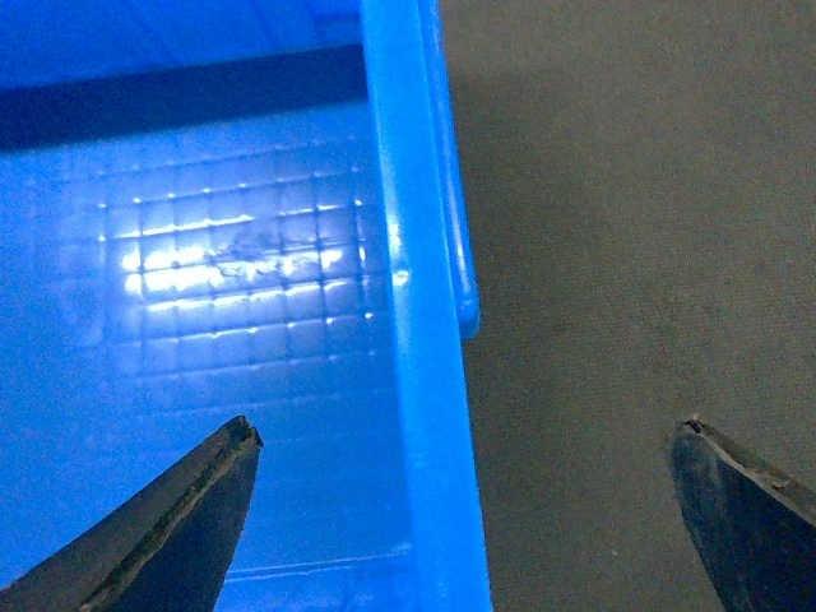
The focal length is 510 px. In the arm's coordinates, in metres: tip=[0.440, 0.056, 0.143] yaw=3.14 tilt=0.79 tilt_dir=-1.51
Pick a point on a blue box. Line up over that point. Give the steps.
Blue box: at (233, 230)
Where the gripper would land: (462, 432)
Gap right in the picture ≈ -0.130 m
Gap up in the picture ≈ 0.120 m
Picture right, in the arm's axes = (cos(yaw), sin(yaw)) = (cos(3.14), sin(3.14)) = (-1.000, 0.002)
Picture up, in the arm's axes = (-sin(yaw), cos(yaw)) = (-0.002, -1.000)
Move = gap right × picture right + gap up × picture up = -0.130 × (-1.000, 0.002) + 0.120 × (-0.002, -1.000) = (0.130, -0.120) m
Target = tip + move = (0.440, 0.056) + (0.130, -0.120) = (0.570, -0.064) m
Distance to move = √(0.130² + (-0.120)²) = 0.177 m
Already lined up (within 0.02 m)? 0.177 ≥ 0.02, so no
